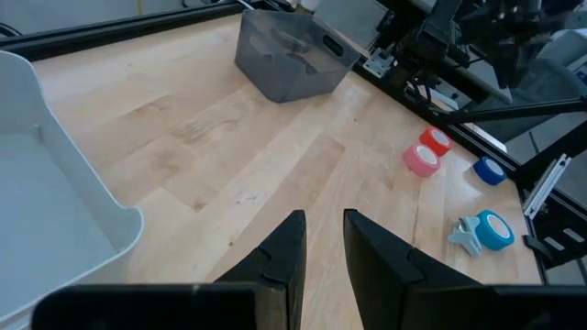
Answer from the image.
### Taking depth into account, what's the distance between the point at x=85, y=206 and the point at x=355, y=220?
252 millimetres

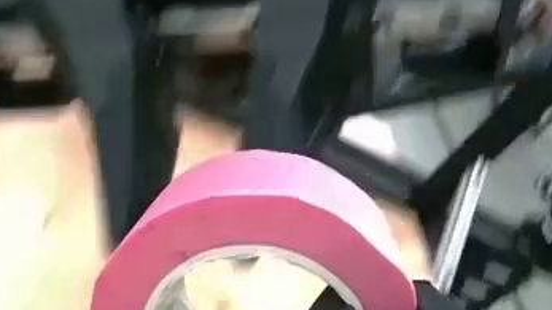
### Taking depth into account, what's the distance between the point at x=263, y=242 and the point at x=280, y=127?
41 millimetres

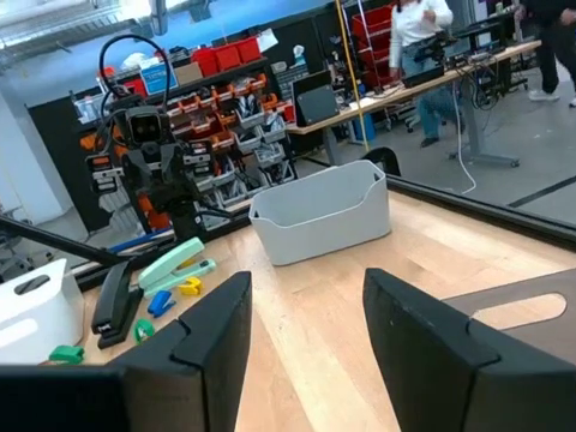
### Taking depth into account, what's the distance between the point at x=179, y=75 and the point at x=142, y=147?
1864 millimetres

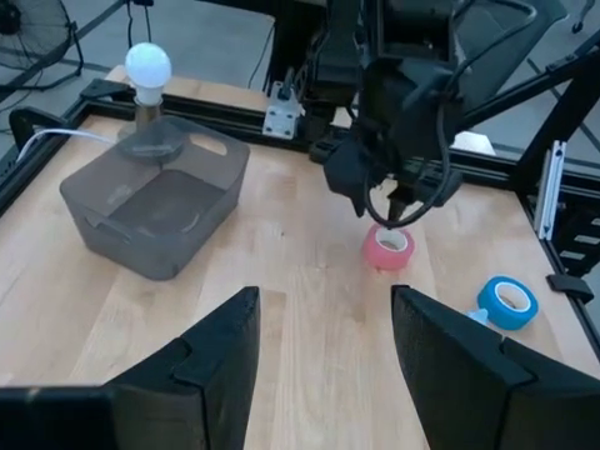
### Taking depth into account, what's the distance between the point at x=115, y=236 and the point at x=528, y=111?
3185 millimetres

